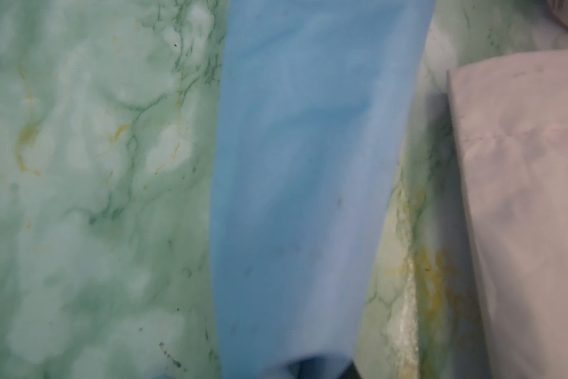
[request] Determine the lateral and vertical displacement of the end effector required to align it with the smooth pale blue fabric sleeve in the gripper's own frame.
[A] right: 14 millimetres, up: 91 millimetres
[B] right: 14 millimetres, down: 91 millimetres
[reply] A
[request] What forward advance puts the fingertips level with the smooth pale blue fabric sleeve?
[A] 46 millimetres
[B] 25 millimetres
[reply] A
